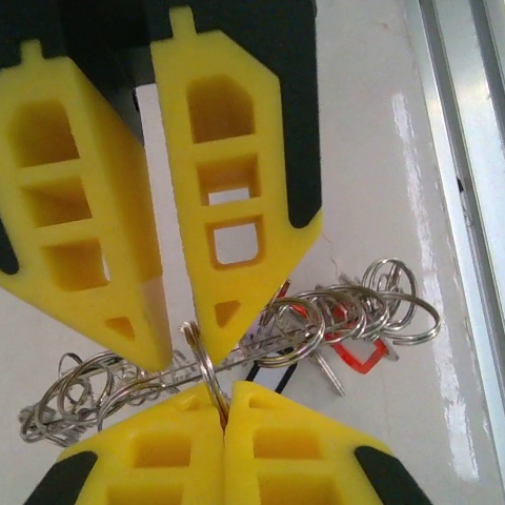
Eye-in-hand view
**Question:** Measured horizontally, which is nearer the right border of the photo: the aluminium rail near (493,210) or the red tag near (359,356)?
**Answer:** The aluminium rail

**Question:** To grab the red tag near (359,356), should the gripper head left or right in the camera's view?
**Answer:** Right

**Question:** Is the left half of the image free of the aluminium rail near (493,210)?
**Answer:** Yes

